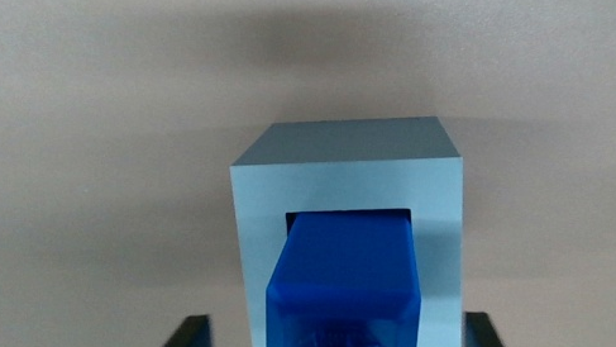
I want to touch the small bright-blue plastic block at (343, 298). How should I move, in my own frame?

right by 1 mm, then up by 10 mm, then back by 9 mm

